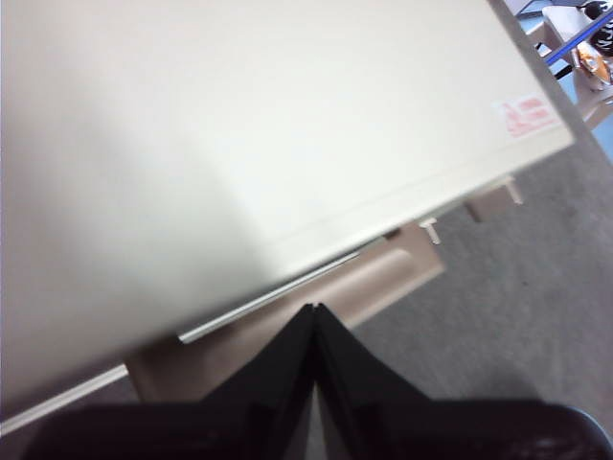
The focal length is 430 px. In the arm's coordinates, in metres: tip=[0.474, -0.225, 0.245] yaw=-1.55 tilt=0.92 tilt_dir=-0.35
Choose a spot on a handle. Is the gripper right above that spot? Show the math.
Handle: at (266, 326)
Going straight down, the gripper lands at: (290, 349)
Offset right in the image ≈ -0.004 m
Offset up in the image ≈ 0.010 m
Image right, in the arm's axes = (cos(yaw), sin(yaw)) = (cos(-1.55), sin(-1.55)) = (0.021, -1.000)
Image up, in the arm's axes = (-sin(yaw), cos(yaw)) = (1.000, 0.021)
Move = offset right * image right + offset up * image up = -0.004 * (0.021, -1.000) + 0.010 * (1.000, 0.021) = (0.010, 0.004) m
New position = tip + move = (0.474, -0.225) + (0.010, 0.004) = (0.484, -0.221) m
Distance to move = sqrt(0.010^2 + 0.004^2) = 0.011 m
Lined up (within 0.02 m)? 0.011 < 0.02, so yes
